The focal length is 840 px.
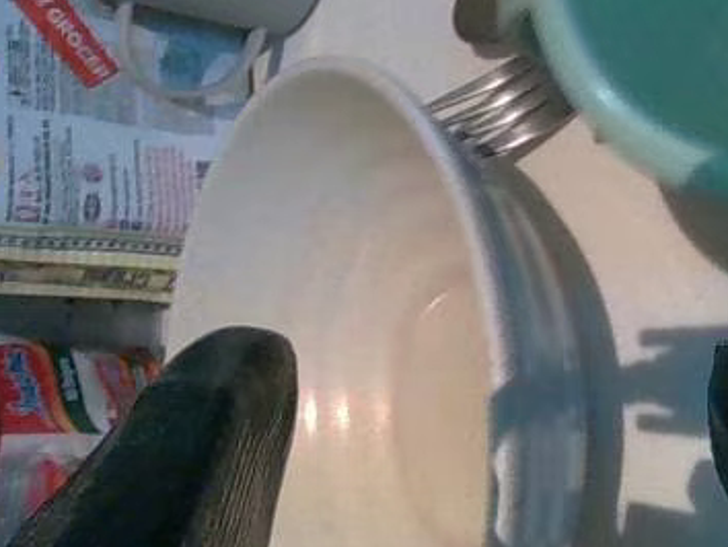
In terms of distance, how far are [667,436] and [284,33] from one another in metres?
0.248

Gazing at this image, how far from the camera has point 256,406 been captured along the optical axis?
8.4 cm

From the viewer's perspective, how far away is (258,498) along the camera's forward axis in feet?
0.284

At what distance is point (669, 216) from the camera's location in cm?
17.8

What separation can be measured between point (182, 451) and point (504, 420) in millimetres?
65

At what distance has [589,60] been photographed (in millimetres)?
94

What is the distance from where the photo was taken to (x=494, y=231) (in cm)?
13.4

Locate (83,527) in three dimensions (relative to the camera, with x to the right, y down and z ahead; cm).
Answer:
(-2.1, 2.0, 6.6)

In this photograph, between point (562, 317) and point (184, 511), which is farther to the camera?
point (562, 317)

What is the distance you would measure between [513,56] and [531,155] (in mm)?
27

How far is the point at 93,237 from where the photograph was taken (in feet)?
1.115

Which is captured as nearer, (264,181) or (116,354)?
(264,181)

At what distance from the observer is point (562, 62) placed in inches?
3.78

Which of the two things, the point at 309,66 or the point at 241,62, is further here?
the point at 241,62

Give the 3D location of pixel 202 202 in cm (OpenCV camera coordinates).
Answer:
(-4.4, -2.0, 24.0)

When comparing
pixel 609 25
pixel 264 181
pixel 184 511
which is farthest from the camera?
pixel 264 181

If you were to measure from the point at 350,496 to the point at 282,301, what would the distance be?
61 millimetres

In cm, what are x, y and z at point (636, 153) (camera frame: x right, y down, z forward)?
(2.8, -1.3, 8.5)

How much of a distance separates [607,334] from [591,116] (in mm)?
109

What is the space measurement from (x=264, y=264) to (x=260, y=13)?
0.454ft

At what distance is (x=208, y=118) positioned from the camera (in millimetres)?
366

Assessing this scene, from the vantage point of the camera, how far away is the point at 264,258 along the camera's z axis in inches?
9.61

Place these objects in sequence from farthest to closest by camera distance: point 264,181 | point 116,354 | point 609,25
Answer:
point 116,354 > point 264,181 > point 609,25
